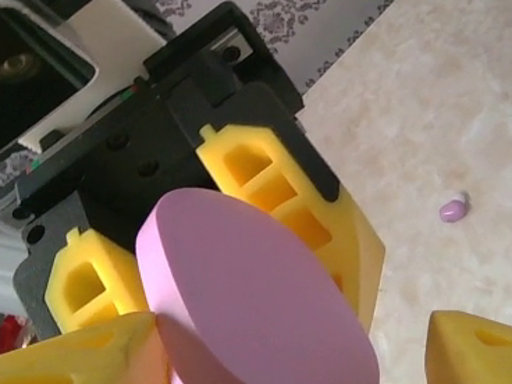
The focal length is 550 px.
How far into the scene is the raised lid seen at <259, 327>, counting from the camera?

Approx. 9.0 cm

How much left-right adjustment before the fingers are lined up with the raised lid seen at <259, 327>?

0.6 cm left

